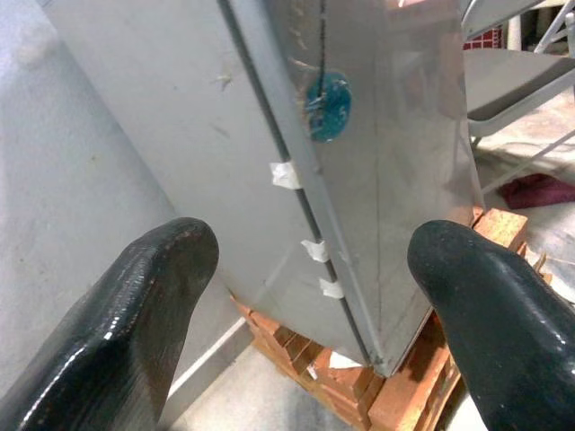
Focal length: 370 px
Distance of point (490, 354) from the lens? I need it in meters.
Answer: About 0.069 m
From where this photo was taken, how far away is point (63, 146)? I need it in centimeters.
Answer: About 64.5 cm
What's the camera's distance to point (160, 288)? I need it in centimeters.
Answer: About 6.9 cm
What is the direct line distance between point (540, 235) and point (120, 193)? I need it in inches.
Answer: About 43.0 in
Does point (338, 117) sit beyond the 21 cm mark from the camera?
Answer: Yes
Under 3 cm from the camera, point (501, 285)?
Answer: No
